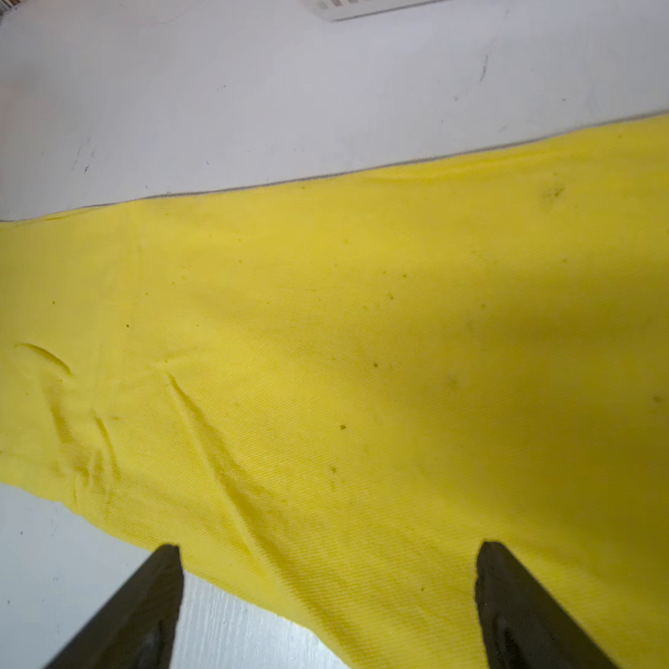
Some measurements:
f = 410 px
Approach-axis distance from fingertips to the fabric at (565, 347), please. Answer: 85 millimetres
What horizontal-and-vertical displacement aligns the gripper with the fabric? Answer: right 97 millimetres, then up 11 millimetres
